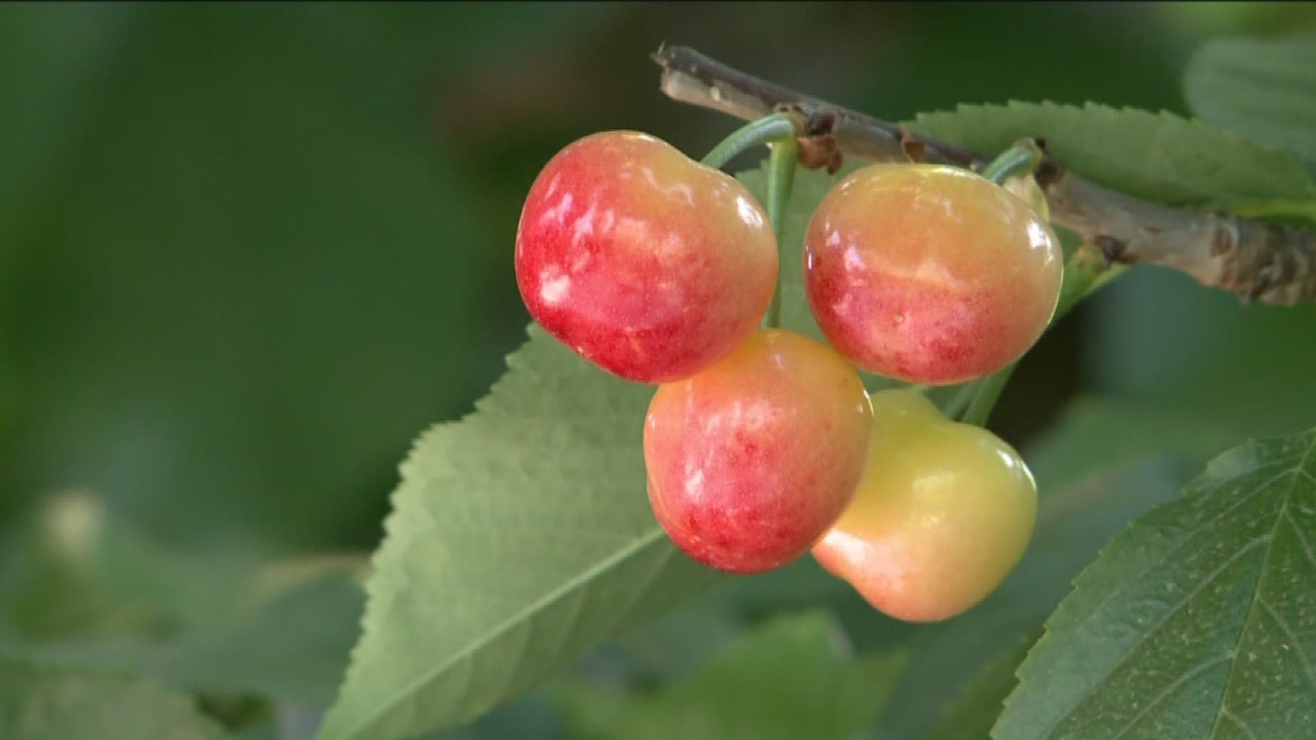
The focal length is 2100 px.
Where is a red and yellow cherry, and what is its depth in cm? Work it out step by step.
Position in the image: (931, 273)
Opposite edges: (805, 247), (1057, 297)
Apparent size = sqrt((1057 - 805)^2 + (297 - 247)^2) = 257 px
True size ≈ 2.2 cm
Distance from the camera = focal length * true size / apparent size = 2100 * 2.2 / 257 = 18.0 cm
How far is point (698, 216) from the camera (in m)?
0.173
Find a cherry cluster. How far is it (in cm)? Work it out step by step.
Position in the image: (796, 392)
Opposite edges: (536, 179), (1033, 515)
Apparent size = sqrt((1033 - 536)^2 + (515 - 179)^2) = 600 px
True size ≈ 5.2 cm
Distance from the camera = focal length * true size / apparent size = 2100 * 5.2 / 600 = 18.2 cm
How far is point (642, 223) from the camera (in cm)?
17.3
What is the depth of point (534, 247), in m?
0.177
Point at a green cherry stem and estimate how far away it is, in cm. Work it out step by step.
Position in the image: (776, 210)
Opposite edges: (774, 328), (785, 136)
Apparent size = sqrt((785 - 774)^2 + (328 - 136)^2) = 192 px
True size ≈ 1.7 cm
Distance from the camera = focal length * true size / apparent size = 2100 * 1.7 / 192 = 18.6 cm
